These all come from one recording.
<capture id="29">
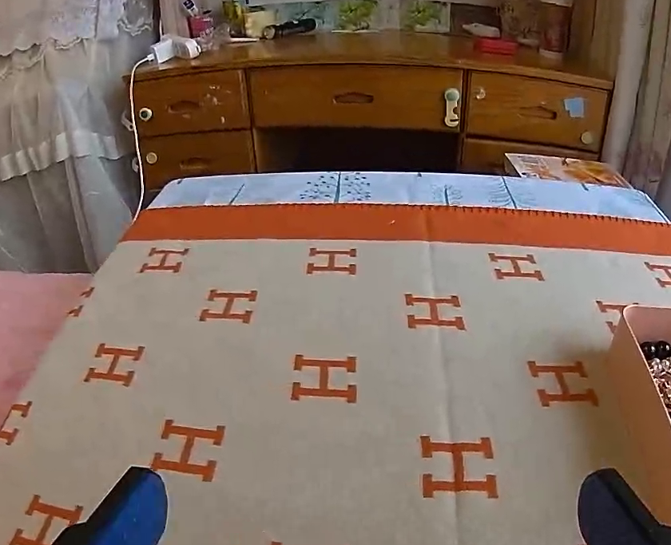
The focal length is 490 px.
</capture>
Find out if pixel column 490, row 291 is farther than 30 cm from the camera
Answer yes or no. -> Yes.
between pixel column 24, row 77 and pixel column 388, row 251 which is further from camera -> Pixel column 24, row 77.
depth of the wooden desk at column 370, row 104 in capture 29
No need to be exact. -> About 108 cm.
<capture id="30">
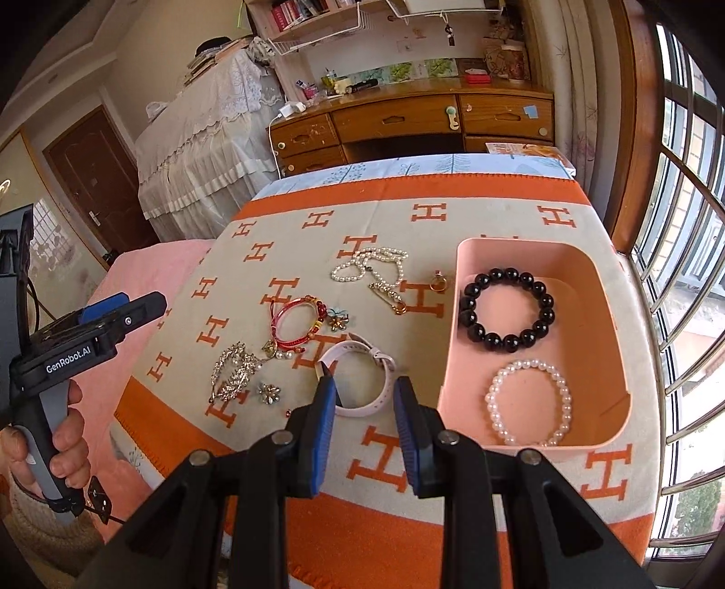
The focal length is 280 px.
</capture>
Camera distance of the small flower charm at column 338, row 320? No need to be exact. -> About 27 cm.
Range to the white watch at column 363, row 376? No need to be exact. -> About 23 cm.
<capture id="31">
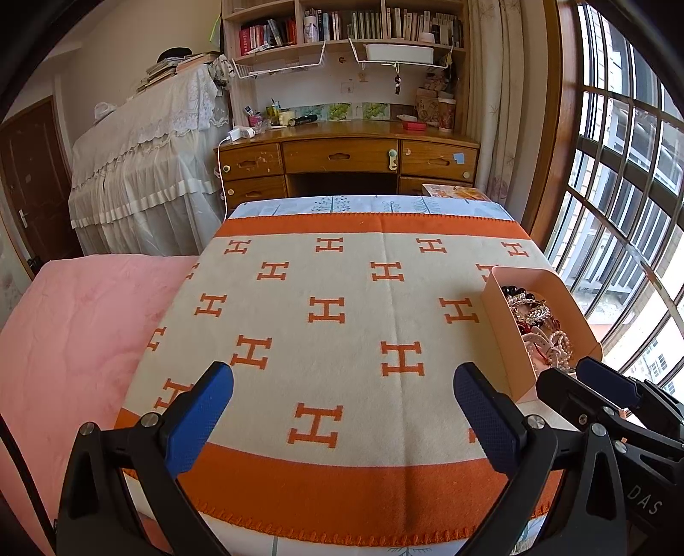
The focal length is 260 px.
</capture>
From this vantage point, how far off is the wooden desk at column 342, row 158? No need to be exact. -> About 99 cm.
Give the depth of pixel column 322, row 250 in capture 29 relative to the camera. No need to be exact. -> About 48 cm.
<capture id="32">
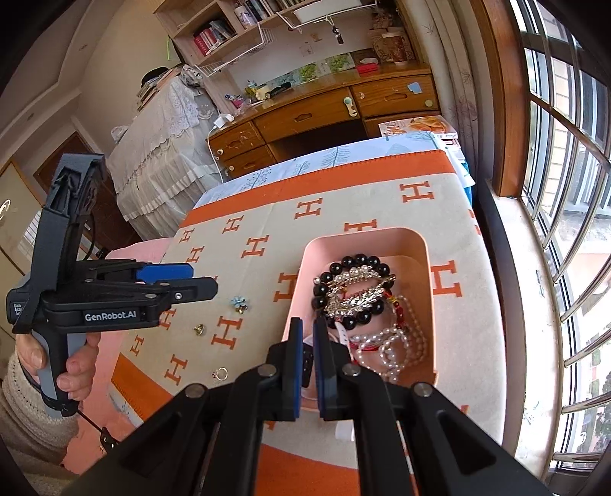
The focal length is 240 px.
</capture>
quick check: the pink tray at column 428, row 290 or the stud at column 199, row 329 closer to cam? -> The pink tray.
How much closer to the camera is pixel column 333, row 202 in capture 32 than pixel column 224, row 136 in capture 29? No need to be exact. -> 81 cm.
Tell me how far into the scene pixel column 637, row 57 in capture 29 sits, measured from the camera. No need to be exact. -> About 86 cm.
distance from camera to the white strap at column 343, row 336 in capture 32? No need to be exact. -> About 19 cm.
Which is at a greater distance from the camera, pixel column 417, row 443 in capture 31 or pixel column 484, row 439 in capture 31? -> Pixel column 417, row 443 in capture 31.
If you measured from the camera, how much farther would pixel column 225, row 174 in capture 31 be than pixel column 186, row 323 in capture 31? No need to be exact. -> About 74 cm.
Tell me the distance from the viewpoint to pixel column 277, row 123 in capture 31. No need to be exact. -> About 121 cm.
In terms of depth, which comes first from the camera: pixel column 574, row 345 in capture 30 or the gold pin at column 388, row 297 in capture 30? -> Pixel column 574, row 345 in capture 30.
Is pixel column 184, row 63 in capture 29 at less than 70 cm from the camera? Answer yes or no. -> No.
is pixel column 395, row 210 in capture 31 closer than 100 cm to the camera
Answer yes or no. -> Yes.
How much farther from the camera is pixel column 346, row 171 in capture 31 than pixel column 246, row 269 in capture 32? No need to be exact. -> 68 cm.
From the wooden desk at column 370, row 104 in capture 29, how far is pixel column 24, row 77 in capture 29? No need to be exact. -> About 95 cm.
